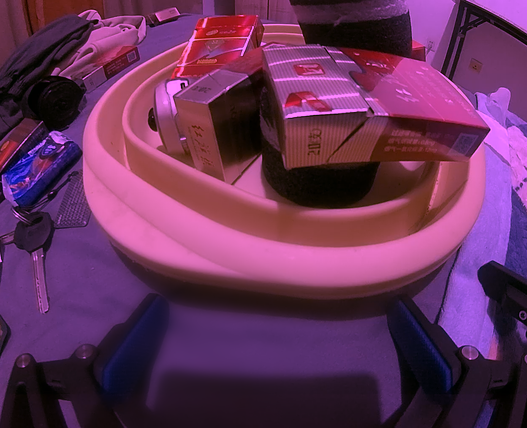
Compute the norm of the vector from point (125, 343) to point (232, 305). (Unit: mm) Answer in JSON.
{"answer_mm": 48}
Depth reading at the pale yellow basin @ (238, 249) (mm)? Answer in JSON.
{"answer_mm": 78}
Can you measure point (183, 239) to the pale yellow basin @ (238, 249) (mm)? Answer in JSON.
{"answer_mm": 19}
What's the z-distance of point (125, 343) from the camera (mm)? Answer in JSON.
{"answer_mm": 72}
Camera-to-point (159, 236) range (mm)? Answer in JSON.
{"answer_mm": 85}
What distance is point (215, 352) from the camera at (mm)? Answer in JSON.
{"answer_mm": 94}
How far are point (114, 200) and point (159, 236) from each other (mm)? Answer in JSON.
{"answer_mm": 29}
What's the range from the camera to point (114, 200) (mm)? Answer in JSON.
{"answer_mm": 94}
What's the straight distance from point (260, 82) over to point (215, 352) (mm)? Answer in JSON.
{"answer_mm": 121}
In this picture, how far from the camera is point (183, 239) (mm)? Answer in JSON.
{"answer_mm": 82}
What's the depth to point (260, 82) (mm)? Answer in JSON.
{"answer_mm": 114}
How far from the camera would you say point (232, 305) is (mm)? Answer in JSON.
{"answer_mm": 105}
